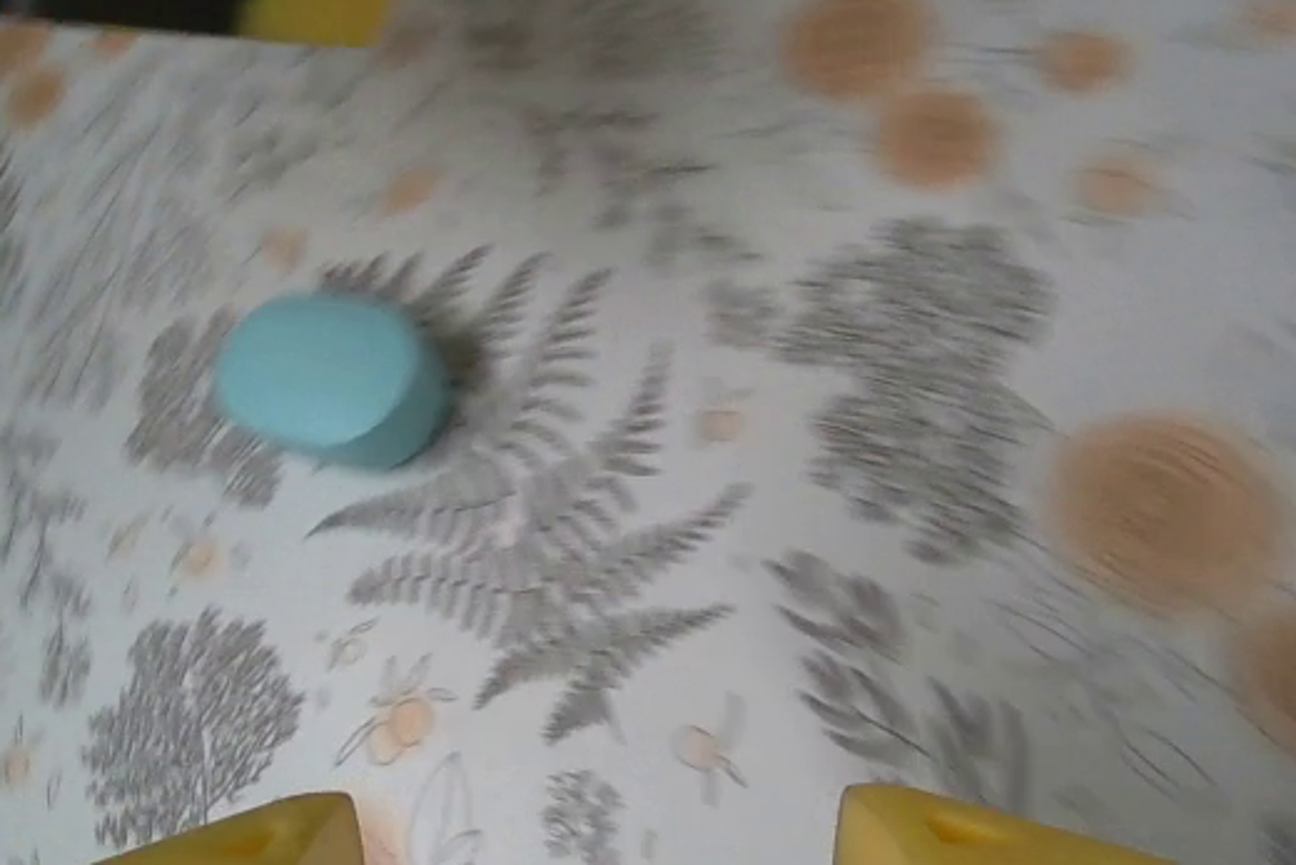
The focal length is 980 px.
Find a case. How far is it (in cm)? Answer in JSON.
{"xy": [335, 380], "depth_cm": 23.7}
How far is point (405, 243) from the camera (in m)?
0.281
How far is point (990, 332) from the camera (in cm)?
21.7
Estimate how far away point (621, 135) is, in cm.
27.2
